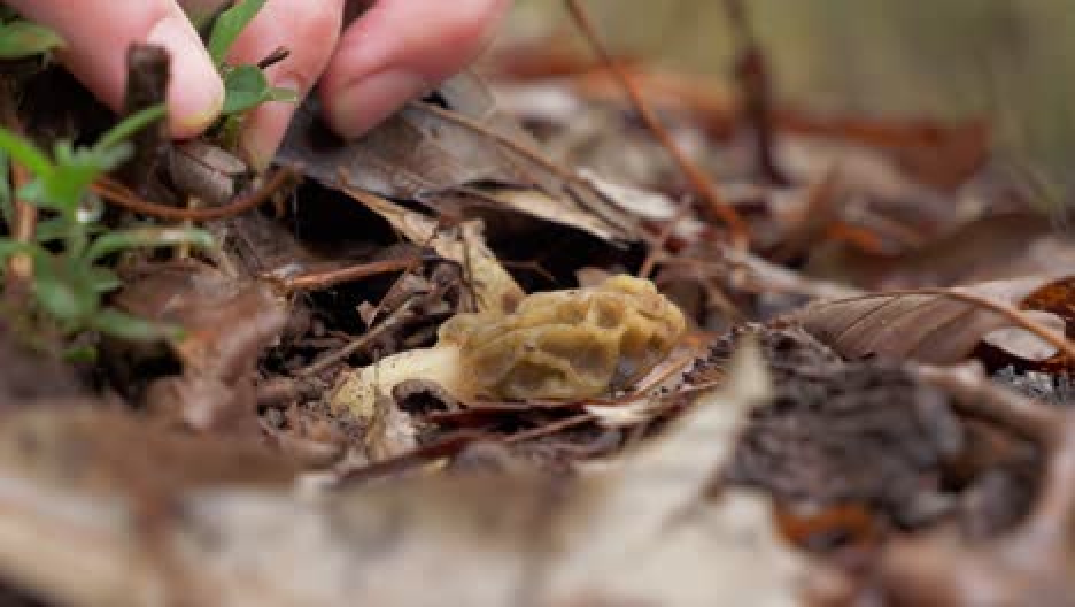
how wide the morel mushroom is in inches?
0.5
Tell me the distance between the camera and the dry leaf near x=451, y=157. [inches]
12.7
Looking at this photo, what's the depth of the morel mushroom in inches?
10.9
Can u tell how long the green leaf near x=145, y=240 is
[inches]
0.6
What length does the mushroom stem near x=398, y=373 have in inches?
0.7
